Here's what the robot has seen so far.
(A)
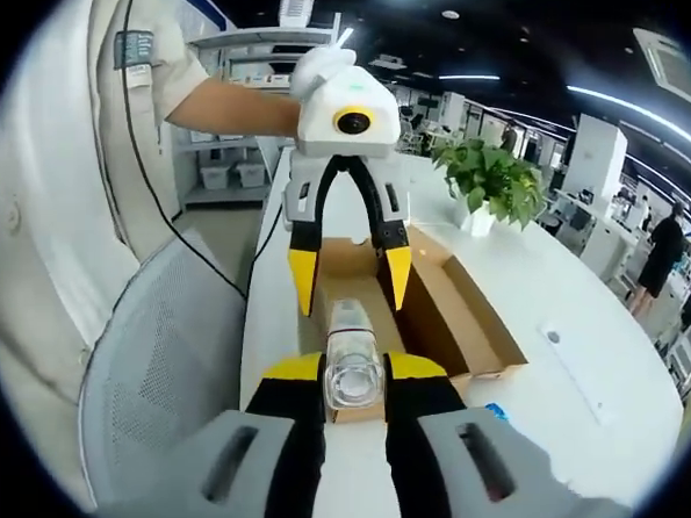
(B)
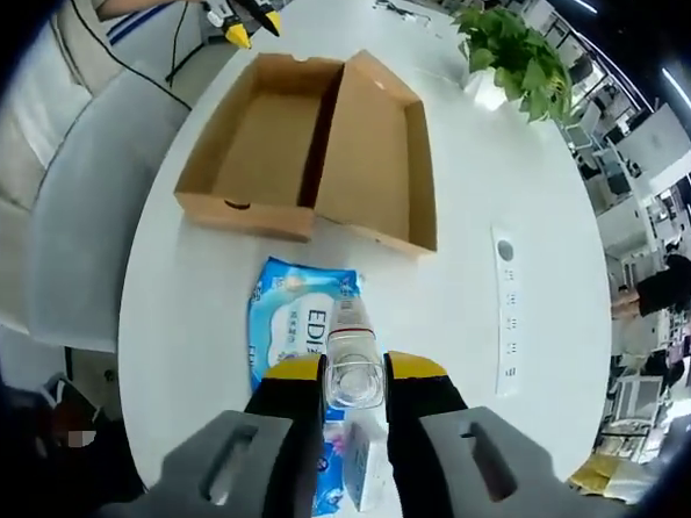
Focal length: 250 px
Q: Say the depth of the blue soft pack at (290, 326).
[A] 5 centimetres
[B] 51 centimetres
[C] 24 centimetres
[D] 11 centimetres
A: [C] 24 centimetres
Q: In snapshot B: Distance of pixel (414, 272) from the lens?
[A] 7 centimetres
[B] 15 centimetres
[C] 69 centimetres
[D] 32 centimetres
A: [D] 32 centimetres
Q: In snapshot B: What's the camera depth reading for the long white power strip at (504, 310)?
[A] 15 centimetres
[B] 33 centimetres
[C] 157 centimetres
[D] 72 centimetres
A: [B] 33 centimetres
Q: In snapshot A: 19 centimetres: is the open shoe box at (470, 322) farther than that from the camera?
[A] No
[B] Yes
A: [B] Yes
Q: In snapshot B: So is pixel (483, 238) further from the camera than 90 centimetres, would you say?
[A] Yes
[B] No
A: [B] No
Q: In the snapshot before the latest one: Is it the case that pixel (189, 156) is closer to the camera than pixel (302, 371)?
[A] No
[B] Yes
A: [A] No
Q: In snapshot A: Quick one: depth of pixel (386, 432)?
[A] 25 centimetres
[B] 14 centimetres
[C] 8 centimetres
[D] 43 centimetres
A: [A] 25 centimetres
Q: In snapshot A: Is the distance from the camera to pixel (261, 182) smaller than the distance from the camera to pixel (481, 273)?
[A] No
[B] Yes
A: [A] No
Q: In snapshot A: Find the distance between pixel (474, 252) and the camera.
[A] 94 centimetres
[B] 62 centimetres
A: [B] 62 centimetres
